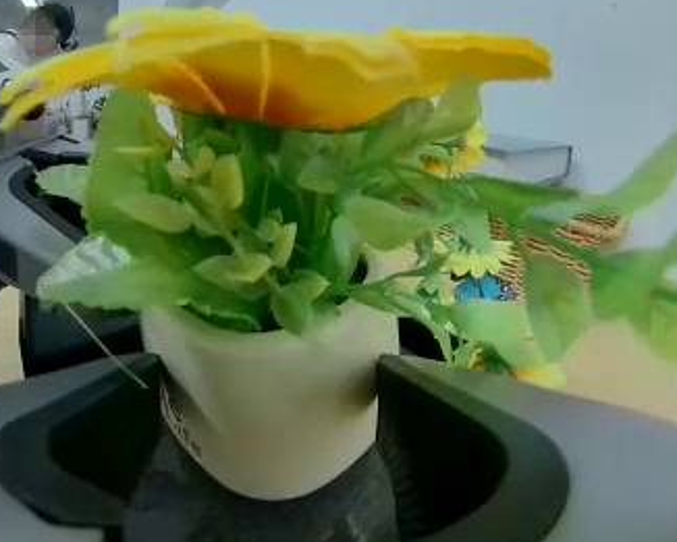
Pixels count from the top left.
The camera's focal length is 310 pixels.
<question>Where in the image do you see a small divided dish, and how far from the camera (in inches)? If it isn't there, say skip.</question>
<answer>skip</answer>
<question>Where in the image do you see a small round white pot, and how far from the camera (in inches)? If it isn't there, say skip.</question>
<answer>(275, 432), 4 inches</answer>
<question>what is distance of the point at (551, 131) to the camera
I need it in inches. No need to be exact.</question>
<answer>13 inches</answer>
